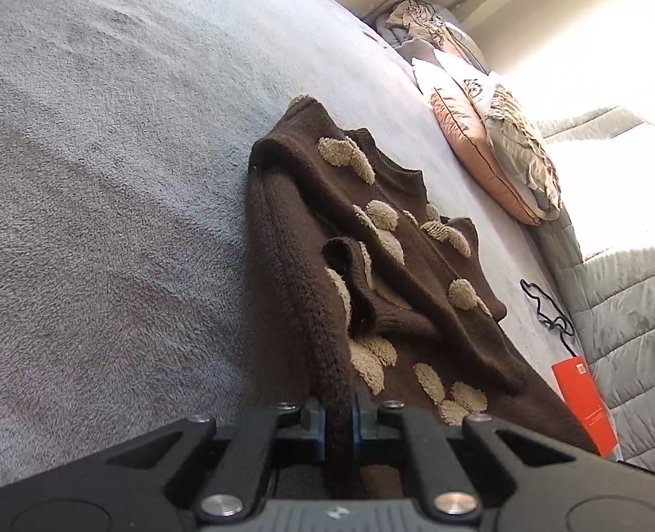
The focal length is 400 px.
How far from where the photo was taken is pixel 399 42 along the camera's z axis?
1.866m

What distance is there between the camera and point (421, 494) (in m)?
0.061

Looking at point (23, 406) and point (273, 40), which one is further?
point (273, 40)

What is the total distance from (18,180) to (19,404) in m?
0.132

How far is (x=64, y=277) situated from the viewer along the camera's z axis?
0.177 m

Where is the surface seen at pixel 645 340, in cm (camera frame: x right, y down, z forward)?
(78.9, 17.1, 73.5)

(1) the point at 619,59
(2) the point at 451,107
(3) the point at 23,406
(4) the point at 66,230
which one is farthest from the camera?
(1) the point at 619,59

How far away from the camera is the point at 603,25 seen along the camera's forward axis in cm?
138.7

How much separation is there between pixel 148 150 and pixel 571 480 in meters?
0.313

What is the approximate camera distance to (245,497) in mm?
60

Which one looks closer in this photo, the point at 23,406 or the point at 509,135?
the point at 23,406

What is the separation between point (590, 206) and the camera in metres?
1.033

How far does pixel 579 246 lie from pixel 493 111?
464mm

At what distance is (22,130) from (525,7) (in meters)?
2.796

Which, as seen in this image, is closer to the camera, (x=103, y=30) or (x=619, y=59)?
(x=103, y=30)

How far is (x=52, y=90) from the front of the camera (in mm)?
227

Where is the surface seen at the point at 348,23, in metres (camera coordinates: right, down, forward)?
(0.069, -0.850, 1.200)

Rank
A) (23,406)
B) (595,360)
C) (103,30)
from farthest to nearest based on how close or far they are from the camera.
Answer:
(595,360)
(103,30)
(23,406)

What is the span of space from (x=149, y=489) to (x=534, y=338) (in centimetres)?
74.6

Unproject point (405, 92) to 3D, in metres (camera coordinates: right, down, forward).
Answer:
(0.225, -0.510, 1.067)

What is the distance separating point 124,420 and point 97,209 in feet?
0.417

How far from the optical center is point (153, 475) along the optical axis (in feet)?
0.209

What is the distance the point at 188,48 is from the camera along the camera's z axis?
39.0cm
